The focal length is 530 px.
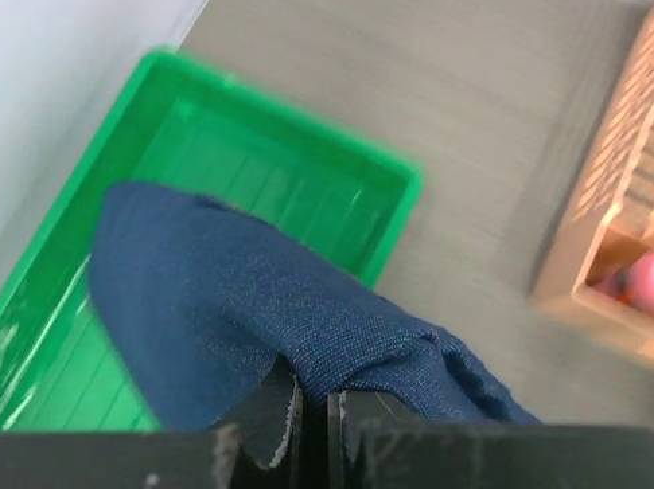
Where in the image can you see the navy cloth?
[238,294]

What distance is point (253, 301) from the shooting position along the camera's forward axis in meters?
0.126

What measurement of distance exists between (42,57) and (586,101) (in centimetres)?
47.6

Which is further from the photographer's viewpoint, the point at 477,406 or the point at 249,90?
the point at 249,90

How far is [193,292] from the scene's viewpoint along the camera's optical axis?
14.1 cm

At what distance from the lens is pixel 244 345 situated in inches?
5.09

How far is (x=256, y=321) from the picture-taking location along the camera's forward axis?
4.82 inches

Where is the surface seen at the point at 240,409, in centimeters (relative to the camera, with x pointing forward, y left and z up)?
(9.0, 1.5, -2.9)

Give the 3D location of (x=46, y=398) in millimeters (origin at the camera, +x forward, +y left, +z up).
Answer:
(434, 234, -129)

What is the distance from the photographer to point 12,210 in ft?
1.459

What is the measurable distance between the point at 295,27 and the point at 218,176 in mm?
171

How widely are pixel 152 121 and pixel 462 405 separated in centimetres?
44.4

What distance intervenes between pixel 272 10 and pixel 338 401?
1.692ft

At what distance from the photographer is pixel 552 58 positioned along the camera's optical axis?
525 millimetres

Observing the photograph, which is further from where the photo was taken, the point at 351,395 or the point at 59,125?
the point at 59,125

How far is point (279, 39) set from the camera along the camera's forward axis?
52.8cm

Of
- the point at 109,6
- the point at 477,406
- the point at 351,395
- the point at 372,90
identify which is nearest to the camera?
the point at 351,395

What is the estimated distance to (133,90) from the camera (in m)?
0.448
